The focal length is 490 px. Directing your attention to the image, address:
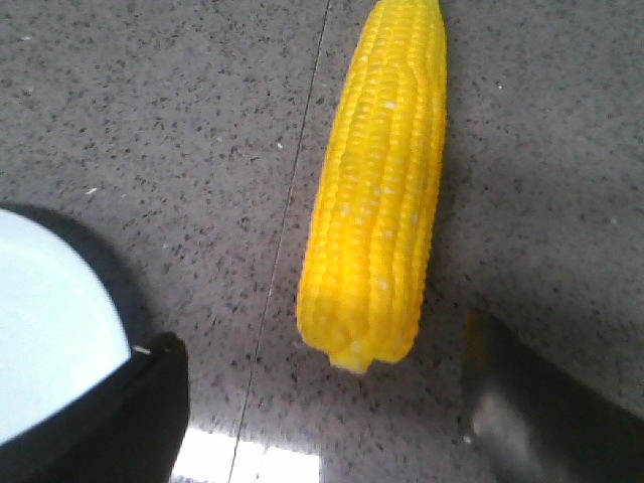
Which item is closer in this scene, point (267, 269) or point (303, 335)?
point (303, 335)

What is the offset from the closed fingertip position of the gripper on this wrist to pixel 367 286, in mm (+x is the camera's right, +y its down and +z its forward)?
(15, -12, 61)

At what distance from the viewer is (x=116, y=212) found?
23.6cm

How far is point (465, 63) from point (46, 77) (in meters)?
0.21

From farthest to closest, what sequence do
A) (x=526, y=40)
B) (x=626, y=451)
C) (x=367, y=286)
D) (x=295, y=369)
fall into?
(x=526, y=40) → (x=295, y=369) → (x=367, y=286) → (x=626, y=451)

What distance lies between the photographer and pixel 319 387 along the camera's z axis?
215 mm

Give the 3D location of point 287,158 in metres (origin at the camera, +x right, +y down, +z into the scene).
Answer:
(-0.015, -0.034, 0.239)

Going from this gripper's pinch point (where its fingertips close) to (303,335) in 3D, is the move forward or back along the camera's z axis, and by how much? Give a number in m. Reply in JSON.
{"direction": "forward", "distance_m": 0.071}

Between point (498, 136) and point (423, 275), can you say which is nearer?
point (423, 275)

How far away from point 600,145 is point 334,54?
0.13m

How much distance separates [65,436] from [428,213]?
0.15 metres

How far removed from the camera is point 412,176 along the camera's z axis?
0.19 m

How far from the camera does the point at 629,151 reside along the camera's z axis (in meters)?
0.23

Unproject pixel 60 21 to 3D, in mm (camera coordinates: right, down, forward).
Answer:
(-134, -108, 260)

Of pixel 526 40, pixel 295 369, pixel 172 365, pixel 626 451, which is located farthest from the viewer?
pixel 526 40

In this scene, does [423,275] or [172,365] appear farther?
[423,275]

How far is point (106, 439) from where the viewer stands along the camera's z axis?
0.08 metres

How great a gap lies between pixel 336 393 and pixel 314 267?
63mm

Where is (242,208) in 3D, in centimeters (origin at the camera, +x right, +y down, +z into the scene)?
(-3.6, -1.0, 23.4)

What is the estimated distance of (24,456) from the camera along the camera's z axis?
0.07 metres

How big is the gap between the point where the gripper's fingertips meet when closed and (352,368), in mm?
72

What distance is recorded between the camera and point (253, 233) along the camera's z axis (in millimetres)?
231

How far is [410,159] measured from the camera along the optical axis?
191mm

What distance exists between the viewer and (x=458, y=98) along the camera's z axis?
0.795 feet

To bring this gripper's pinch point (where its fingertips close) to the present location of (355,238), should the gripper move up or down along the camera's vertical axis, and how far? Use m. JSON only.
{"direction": "up", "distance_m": 0.029}

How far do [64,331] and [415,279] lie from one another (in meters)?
0.15

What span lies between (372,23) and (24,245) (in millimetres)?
181
